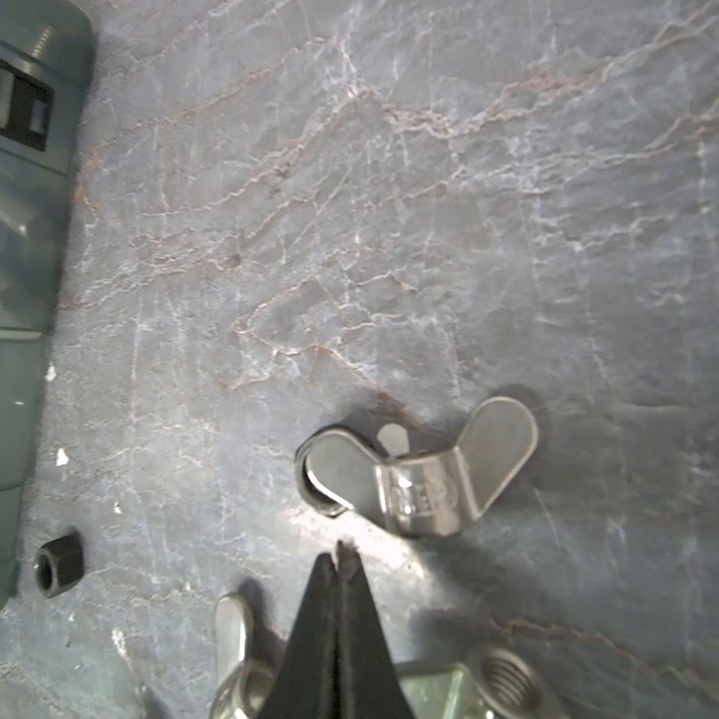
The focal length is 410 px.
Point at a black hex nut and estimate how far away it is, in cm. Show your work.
Location: (60, 567)
Edges: (34, 577), (82, 553)
Size in pixels = sqrt((82 - 34)^2 + (577 - 553)^2) = 54 px
True size: about 2.5 cm
Distance = focal length * true size / size in pixels = 410 * 2.5 / 54 = 19.0 cm
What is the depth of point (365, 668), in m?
0.062
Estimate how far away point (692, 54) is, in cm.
8.2
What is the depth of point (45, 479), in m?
0.209
